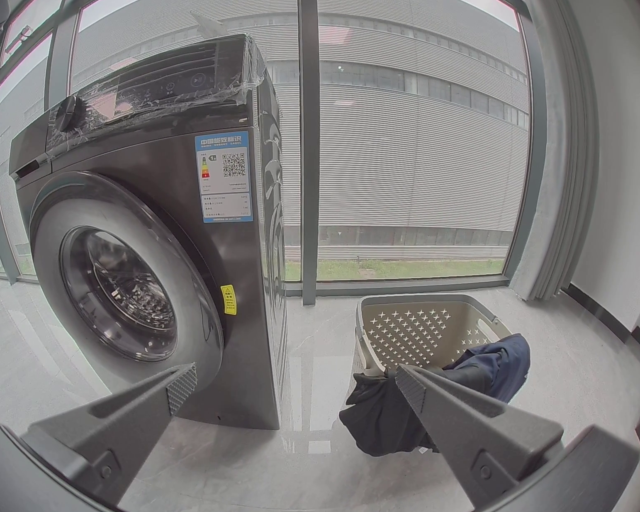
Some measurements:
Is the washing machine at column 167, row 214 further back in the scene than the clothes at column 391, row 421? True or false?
false
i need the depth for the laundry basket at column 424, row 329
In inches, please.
I'd say 24.2 inches.
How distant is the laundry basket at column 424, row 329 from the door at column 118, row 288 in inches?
Around 33.1 inches.
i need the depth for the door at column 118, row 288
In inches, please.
Approximately 14.6 inches.
